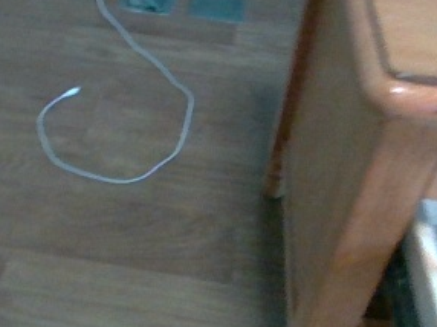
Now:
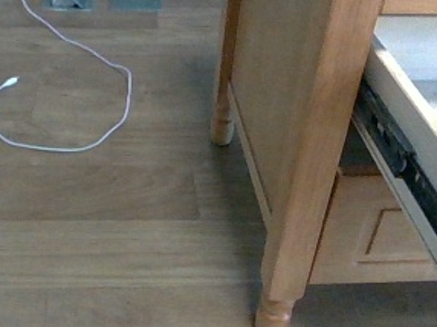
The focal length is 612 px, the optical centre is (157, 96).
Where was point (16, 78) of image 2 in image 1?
[77, 88]
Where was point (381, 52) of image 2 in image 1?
[419, 235]
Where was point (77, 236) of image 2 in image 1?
[104, 281]
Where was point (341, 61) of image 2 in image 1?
[370, 236]
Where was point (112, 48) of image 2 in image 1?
[181, 64]
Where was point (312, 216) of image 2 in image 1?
out of view
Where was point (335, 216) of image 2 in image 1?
out of view
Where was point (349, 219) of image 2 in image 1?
out of view
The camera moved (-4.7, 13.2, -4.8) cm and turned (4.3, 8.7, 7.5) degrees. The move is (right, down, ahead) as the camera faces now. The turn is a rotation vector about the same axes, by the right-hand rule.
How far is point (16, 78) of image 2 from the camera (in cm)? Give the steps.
Same point in image 1: (77, 88)
Lens distortion: small
Corrected for the turn = (77, 88) rotated by (-4.3, -8.7, -7.5) degrees = (-18, 152)
Disparity in y = 152 - 78 = 74 px
Pixels from centre = 152 - 96 = 56 px
Depth = (focal length * move down - pixels from centre * move ahead) / disparity = (612 * 13.2 - 56 * (-4.8)) / 74 = (8078.4 - (-268.8)) / 74 = 8347.2 / 74 = 112.8 cm
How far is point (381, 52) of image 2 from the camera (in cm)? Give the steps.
Same point in image 1: (419, 235)
Lens distortion: small
Corrected for the turn = (419, 235) rotated by (-4.3, -8.7, -7.5) degrees = (337, 247)
Disparity in y = 247 - 52 = 195 px
Pixels from centre = 247 - 96 = 151 px
Depth = (focal length * move down - pixels from centre * move ahead) / disparity = (612 * 13.2 - 151 * (-4.8)) / 195 = (8078.4 - (-724.8)) / 195 = 8803.2 / 195 = 45.1 cm
